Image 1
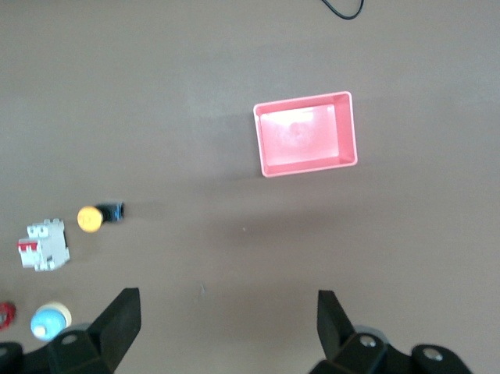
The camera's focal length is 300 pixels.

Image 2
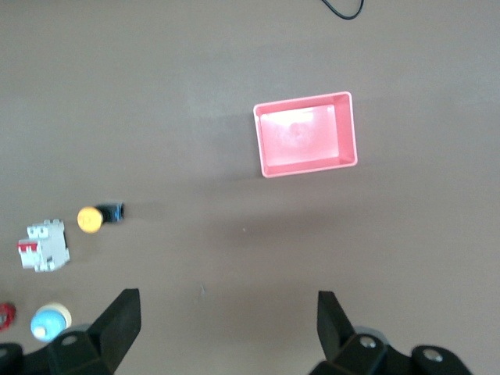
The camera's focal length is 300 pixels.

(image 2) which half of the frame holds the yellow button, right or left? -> left
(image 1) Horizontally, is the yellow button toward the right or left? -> left
